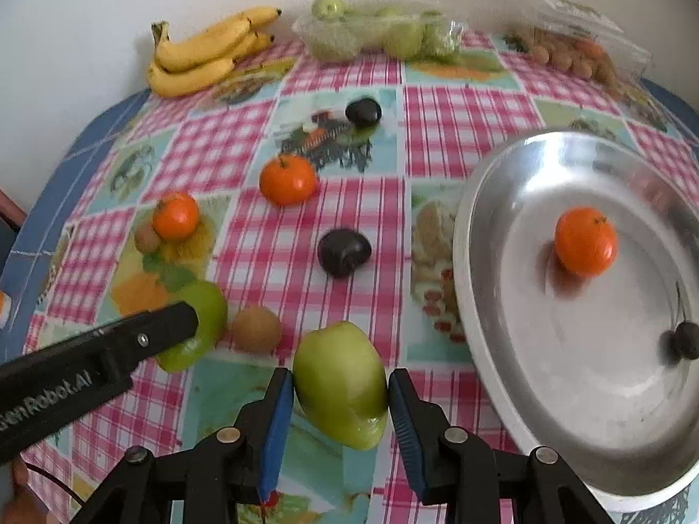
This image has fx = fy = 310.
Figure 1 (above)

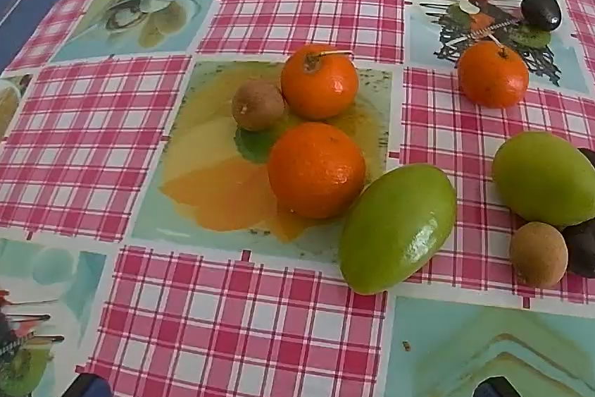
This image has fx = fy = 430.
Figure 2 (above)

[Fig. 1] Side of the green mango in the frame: left.
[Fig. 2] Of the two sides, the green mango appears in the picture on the right.
